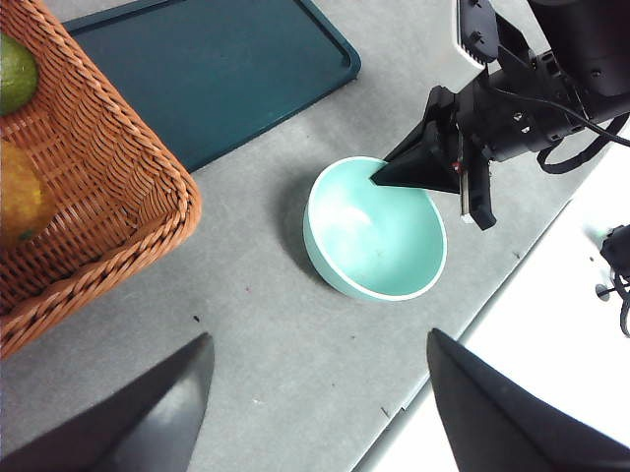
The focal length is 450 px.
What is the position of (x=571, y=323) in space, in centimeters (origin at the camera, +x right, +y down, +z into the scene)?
(24.5, 8.5, 44.2)

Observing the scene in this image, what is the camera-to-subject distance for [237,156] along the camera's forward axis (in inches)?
15.10

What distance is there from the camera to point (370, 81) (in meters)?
0.477

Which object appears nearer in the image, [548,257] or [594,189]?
[548,257]

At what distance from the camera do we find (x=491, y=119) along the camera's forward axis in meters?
0.304

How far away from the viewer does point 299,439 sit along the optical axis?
0.313m

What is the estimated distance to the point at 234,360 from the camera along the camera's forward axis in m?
0.318

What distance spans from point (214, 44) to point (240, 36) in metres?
0.030

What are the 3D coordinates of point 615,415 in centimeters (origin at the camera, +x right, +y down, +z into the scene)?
(27.3, 16.7, 41.7)

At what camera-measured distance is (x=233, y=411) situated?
0.305 meters

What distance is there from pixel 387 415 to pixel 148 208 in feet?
0.764

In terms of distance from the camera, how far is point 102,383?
28.5 cm

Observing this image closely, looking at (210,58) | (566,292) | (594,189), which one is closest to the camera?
(210,58)

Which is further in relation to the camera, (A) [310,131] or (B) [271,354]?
(A) [310,131]

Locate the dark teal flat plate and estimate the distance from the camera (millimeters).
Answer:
[218,68], 408 millimeters

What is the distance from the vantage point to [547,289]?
449mm

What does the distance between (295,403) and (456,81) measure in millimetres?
408

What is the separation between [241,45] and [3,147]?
235 millimetres
